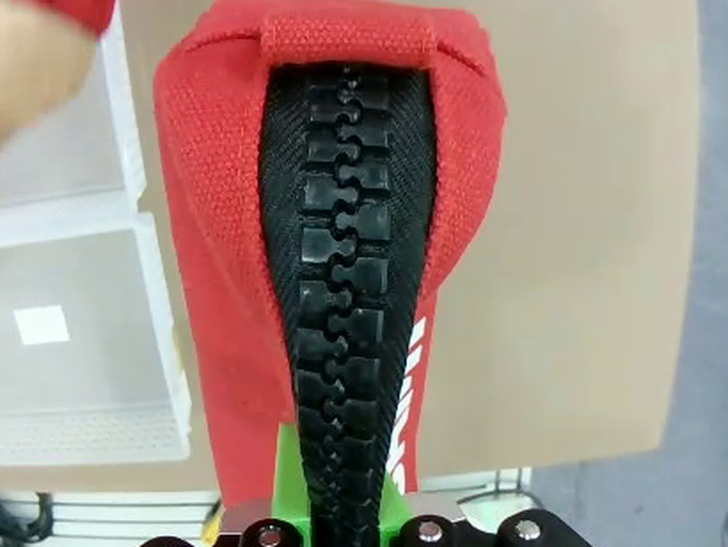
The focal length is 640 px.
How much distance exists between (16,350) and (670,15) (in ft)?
2.228

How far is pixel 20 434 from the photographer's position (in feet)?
1.810

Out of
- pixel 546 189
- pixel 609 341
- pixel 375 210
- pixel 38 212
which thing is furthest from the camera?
pixel 609 341

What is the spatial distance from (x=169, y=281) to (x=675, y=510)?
1922 mm

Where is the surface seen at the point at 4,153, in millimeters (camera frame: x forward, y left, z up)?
(494, 312, 106)

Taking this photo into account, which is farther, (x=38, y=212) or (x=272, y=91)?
(x=38, y=212)

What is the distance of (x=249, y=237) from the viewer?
0.093 meters

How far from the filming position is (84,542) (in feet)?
2.635

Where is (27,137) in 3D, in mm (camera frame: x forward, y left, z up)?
(491, 286, 117)

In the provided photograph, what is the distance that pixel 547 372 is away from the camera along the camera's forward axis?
601 mm

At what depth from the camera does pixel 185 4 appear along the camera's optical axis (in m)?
0.469

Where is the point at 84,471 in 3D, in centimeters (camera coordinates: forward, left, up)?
(60.5, 28.9, -20.7)

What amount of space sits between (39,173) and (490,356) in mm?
438

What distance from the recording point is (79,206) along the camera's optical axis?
1.588 feet

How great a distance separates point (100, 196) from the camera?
50.2 cm

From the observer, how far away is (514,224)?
54.9cm

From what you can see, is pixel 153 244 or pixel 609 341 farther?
pixel 609 341

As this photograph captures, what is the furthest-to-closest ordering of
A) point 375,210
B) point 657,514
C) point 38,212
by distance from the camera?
point 657,514, point 38,212, point 375,210

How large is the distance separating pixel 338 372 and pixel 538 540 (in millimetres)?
47

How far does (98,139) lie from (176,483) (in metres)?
0.351

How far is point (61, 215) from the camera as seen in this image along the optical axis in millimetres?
472

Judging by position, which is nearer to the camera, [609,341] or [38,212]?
[38,212]

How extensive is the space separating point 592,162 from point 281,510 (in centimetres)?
49.8
